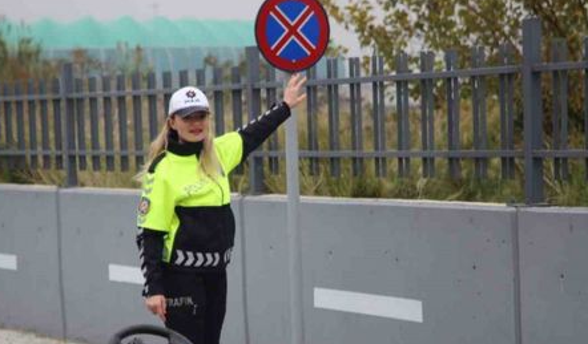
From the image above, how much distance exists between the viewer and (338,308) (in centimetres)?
1912

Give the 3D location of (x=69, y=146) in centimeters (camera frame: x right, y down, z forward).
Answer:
(-191, -22, 2537)

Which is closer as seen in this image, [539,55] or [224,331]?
[539,55]

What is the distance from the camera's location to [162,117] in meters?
23.4

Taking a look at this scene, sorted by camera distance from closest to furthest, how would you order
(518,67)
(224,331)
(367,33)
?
(518,67) → (224,331) → (367,33)

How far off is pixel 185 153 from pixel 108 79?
9852mm

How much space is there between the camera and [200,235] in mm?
14661

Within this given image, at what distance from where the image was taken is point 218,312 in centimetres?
1503

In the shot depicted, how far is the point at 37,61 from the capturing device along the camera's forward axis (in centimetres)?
3774

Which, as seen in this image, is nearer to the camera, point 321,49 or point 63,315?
point 321,49

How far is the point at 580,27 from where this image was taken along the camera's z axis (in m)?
22.8

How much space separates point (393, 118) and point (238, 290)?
1705 millimetres

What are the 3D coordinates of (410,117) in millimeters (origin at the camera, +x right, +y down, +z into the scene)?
(835, -391, 21317)

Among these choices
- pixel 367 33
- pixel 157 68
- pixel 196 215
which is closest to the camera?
pixel 196 215

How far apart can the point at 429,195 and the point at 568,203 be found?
2.35 metres

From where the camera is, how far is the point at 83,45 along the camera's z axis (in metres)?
36.1

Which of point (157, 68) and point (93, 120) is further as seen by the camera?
point (157, 68)

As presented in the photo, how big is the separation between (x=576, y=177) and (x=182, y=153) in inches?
121

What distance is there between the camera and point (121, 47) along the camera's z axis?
35401mm

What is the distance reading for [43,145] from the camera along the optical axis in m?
26.3

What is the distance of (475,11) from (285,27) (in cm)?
700

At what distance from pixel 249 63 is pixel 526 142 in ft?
14.5

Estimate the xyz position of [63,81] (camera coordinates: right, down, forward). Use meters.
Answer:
(-1.98, -0.77, 25.43)
